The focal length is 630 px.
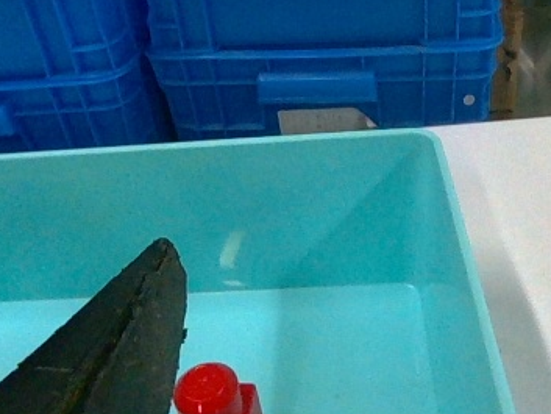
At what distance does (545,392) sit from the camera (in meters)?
0.311

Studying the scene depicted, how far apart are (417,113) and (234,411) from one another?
1.146 feet

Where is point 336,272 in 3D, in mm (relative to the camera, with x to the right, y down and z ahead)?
(37, 40, 379)

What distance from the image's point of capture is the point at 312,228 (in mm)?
353

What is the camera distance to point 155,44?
0.555 metres

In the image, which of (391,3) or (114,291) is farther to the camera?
(391,3)

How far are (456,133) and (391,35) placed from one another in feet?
0.379

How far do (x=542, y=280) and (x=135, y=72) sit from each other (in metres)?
0.383

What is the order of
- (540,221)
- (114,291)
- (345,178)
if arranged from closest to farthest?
(114,291) → (345,178) → (540,221)

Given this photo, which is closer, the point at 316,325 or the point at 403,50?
the point at 316,325

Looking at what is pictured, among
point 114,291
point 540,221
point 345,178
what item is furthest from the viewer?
point 540,221

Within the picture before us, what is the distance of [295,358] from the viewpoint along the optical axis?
1.152 ft

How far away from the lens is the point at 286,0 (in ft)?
1.673

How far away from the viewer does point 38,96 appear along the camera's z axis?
553 mm

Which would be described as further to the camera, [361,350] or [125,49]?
[125,49]

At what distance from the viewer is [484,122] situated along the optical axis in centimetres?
58.2

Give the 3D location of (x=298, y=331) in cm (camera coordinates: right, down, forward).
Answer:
(1.4, 7.2, 36.6)

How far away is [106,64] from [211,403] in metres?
0.365

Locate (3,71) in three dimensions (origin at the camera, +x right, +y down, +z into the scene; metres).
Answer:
(-0.229, -0.115, 0.543)

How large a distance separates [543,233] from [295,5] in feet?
0.873

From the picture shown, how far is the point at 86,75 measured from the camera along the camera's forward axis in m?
0.542

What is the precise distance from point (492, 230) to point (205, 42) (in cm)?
28.9

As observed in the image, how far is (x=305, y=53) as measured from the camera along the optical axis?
0.532 metres
